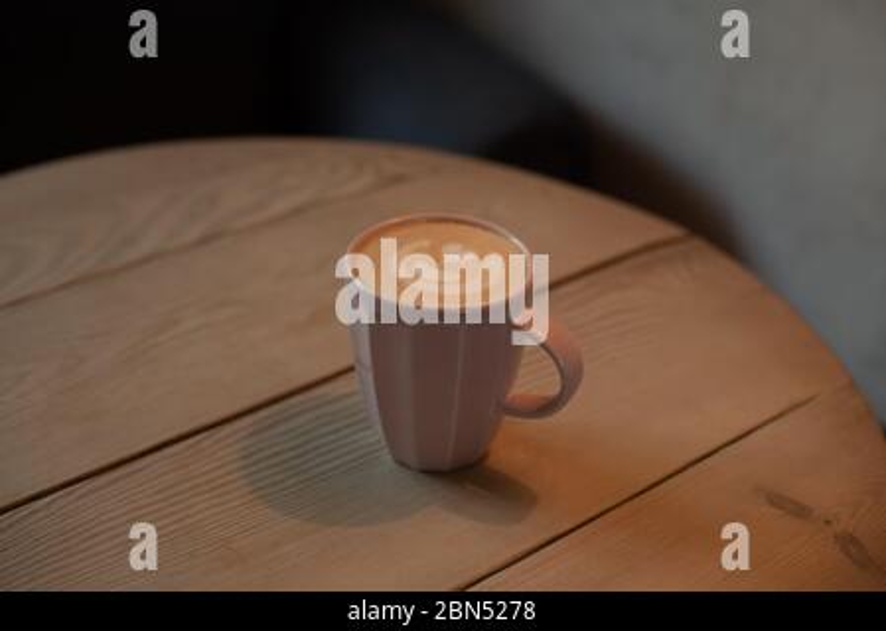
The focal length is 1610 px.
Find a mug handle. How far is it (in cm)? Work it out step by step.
Position in the image: (565, 369)
Opposite edges: (529, 417), (571, 334)
Apparent span = sqrt((571 - 529)^2 + (417 - 334)^2) = 93 px
True span ≈ 4.3 cm
Distance from the camera = focal length * true span / apparent span = 1610 * 4.3 / 93 = 74.4 cm
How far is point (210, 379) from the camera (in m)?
0.84
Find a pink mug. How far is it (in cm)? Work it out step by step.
Position in the image: (450, 375)
Opposite edges: (358, 375), (583, 371)
Apparent span = sqrt((583 - 358)^2 + (375 - 371)^2) = 225 px
True span ≈ 10.5 cm
Distance from the camera = focal length * true span / apparent span = 1610 * 10.5 / 225 = 75.1 cm
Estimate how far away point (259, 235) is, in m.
0.96
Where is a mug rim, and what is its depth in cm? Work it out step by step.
Position in the image: (443, 217)
Opposite edges: (352, 239), (531, 255)
Apparent span = sqrt((531 - 352)^2 + (255 - 239)^2) = 180 px
True span ≈ 8.7 cm
Distance from the camera = focal length * true span / apparent span = 1610 * 8.7 / 180 = 77.8 cm
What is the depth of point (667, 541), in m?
0.76
